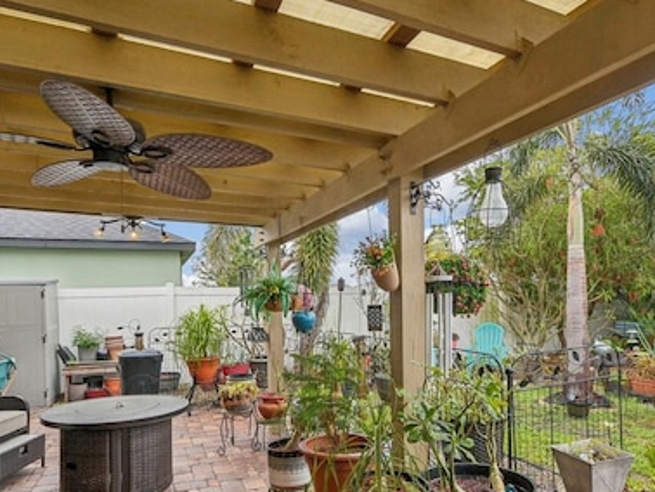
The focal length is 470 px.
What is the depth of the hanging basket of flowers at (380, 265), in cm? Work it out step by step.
Opposite edges: (385, 236), (385, 292)
Actual span ≈ 32.8 cm
Apparent span = 292 - 236 = 56 px
Distance from the camera = focal length · actual span / apparent span = 470 · 32.8 / 56 = 275.3 cm
